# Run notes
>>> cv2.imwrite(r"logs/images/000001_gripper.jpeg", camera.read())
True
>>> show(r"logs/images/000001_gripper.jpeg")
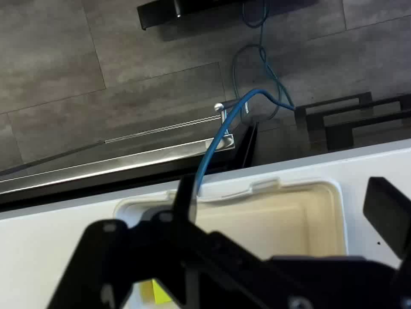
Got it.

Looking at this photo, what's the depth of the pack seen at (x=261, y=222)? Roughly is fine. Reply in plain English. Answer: 1 ft.
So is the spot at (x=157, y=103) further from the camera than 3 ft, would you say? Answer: Yes
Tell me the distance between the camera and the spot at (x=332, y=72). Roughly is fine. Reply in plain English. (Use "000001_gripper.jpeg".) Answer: 4 ft.
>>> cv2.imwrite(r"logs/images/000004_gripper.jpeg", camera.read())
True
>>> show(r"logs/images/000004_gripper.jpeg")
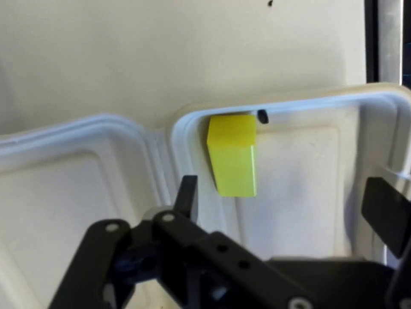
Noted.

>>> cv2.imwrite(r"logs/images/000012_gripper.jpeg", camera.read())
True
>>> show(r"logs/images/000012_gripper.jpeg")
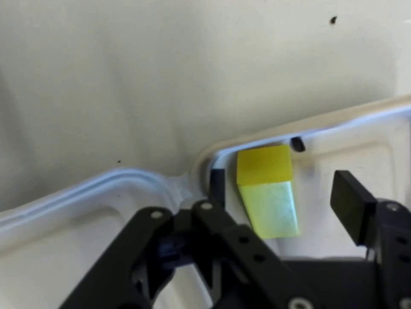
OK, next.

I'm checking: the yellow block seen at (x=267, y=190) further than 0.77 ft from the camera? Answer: No
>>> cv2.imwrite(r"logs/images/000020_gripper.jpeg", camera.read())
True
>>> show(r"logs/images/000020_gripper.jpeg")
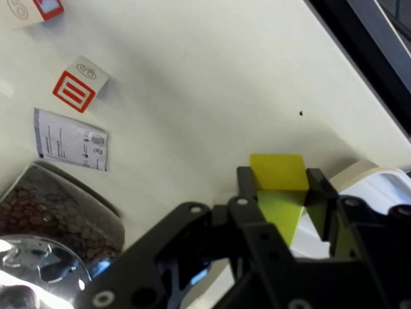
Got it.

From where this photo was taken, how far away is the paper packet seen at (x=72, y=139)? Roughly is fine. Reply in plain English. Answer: It's roughly 1 ft from the lens.
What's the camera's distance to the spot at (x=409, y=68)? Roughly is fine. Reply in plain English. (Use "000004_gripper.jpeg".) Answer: It's 3 ft away.
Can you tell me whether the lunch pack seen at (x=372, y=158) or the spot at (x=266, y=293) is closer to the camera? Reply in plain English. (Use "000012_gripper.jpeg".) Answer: Going with the spot at (x=266, y=293).
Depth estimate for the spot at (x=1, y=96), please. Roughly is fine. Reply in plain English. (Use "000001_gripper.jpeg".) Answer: Somewhere near 5 ft.
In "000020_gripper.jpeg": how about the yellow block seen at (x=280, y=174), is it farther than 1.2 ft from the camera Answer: No
